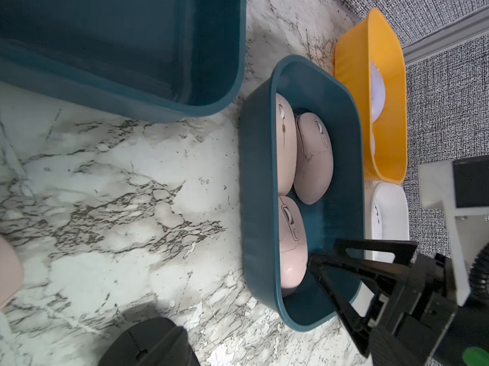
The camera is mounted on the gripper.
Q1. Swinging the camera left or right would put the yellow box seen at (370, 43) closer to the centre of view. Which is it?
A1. Right.

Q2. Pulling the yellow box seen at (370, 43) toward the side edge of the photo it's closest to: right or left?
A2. Right.

